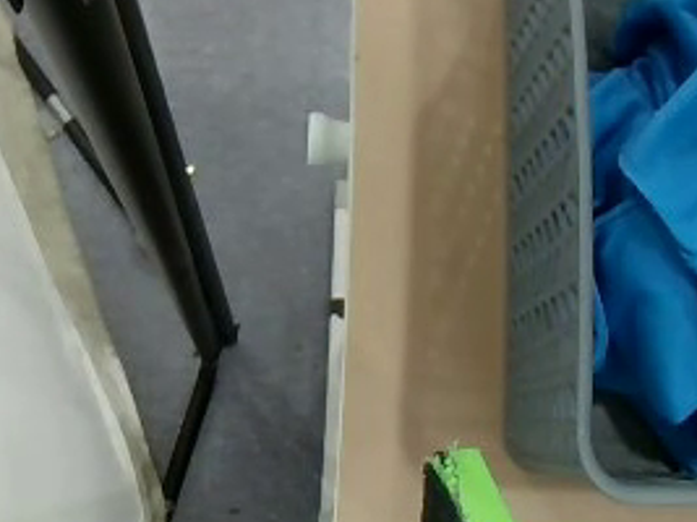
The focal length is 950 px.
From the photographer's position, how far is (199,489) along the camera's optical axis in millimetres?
1269

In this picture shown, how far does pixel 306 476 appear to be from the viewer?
128.7 cm

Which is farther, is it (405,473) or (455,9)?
(455,9)

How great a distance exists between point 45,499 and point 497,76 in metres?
0.582

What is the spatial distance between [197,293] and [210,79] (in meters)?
0.761

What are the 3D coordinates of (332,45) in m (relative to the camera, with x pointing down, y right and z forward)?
(-0.328, -0.020, 1.426)

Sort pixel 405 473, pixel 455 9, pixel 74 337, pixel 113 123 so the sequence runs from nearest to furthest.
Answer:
pixel 113 123 < pixel 405 473 < pixel 455 9 < pixel 74 337

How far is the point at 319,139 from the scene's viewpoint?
56.9 centimetres

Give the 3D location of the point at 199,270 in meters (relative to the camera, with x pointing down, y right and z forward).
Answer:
(0.007, -0.106, 0.670)

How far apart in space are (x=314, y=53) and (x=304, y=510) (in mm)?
675

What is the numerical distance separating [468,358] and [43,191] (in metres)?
0.976

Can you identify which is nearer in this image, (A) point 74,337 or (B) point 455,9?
(B) point 455,9

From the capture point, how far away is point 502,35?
0.480m

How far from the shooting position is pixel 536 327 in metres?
0.391

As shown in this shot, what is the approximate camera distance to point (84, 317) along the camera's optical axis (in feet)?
4.089

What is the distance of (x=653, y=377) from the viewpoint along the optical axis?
349mm

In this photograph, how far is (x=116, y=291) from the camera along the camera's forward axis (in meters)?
1.319

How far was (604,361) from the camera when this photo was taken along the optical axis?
38.3 cm

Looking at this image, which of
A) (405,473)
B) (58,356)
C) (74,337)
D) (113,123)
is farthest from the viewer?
(74,337)

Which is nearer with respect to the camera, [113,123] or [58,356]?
[113,123]

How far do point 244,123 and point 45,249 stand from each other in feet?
1.149

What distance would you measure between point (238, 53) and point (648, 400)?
1.152 metres

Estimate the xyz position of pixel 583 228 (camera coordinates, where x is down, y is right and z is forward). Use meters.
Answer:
(-0.011, 0.084, 0.332)
